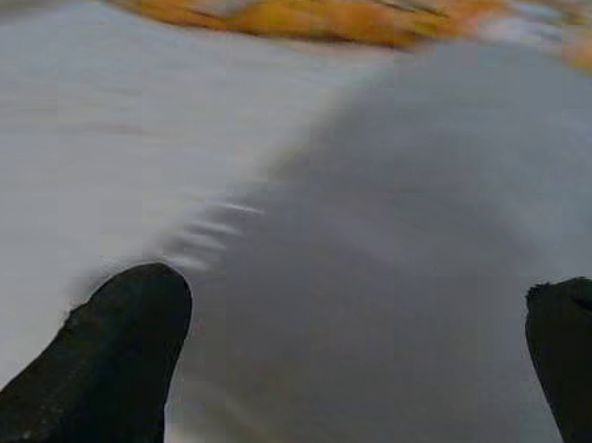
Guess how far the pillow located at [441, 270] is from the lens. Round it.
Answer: Looks like 0.22m.
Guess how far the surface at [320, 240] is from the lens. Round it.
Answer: Looks like 0.24m.
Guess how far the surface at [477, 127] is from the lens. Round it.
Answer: Looks like 0.27m.
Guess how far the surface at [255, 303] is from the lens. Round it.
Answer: Looks like 0.24m.
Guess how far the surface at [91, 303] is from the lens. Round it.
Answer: Looks like 0.08m.
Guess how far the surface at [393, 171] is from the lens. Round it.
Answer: Looks like 0.26m.
